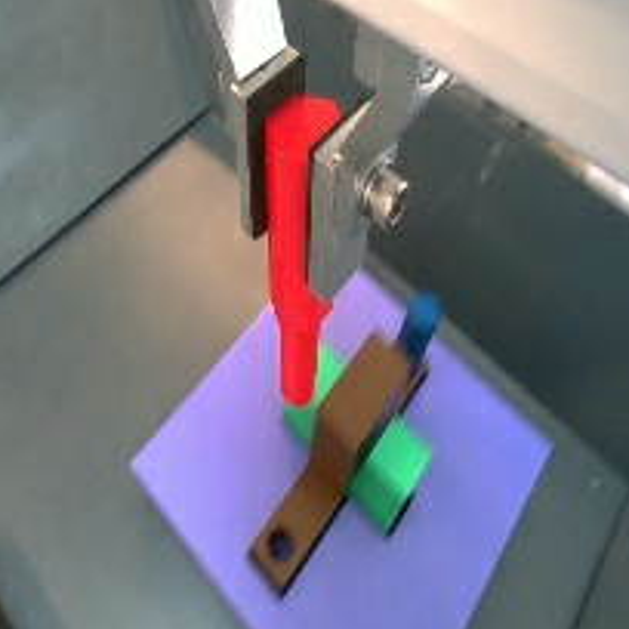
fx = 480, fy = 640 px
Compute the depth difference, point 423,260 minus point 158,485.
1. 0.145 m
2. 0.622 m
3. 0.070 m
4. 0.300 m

1

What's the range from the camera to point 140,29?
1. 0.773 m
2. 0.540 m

2

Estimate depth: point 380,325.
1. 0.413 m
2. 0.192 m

1

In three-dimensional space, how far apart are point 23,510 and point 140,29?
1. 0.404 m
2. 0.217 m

1

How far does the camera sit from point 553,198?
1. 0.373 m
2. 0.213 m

1

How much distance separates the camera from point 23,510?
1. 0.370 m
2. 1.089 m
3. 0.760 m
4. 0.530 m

1

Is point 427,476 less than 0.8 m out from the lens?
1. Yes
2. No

1

